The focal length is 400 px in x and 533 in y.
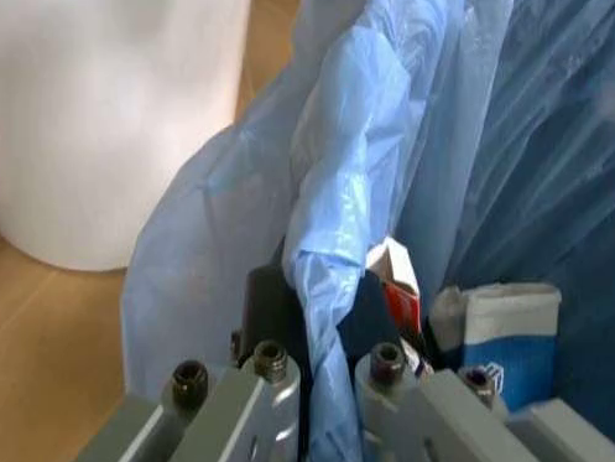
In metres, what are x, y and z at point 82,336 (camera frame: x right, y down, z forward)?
(-0.254, 0.088, 0.425)

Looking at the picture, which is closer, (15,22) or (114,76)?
(15,22)

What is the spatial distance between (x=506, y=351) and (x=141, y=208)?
337 millimetres

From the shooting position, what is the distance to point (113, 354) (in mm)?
427

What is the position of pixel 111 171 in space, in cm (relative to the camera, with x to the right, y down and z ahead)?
(-18.0, -4.1, 35.5)

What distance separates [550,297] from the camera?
0.768 ft

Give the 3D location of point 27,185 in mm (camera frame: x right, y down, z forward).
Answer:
(-259, -32, 350)

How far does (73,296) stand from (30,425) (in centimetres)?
11.2

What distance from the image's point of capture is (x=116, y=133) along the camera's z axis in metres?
0.33

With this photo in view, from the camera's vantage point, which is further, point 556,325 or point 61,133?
point 61,133

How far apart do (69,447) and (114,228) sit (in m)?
0.17

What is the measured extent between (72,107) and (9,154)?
0.279 feet

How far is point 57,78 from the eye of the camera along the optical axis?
10.86 inches

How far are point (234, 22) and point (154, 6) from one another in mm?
95

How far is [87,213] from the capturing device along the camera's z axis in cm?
38.1

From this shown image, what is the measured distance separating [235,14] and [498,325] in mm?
274

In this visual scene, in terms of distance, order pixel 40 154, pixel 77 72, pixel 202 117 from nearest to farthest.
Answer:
pixel 77 72
pixel 40 154
pixel 202 117

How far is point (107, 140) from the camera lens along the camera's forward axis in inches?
12.96

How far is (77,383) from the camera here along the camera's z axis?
0.40m

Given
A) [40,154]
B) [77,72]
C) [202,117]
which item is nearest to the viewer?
[77,72]

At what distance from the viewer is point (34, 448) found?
0.37 metres

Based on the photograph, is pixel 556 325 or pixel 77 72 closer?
pixel 556 325

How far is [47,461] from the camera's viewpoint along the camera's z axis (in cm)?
36.9
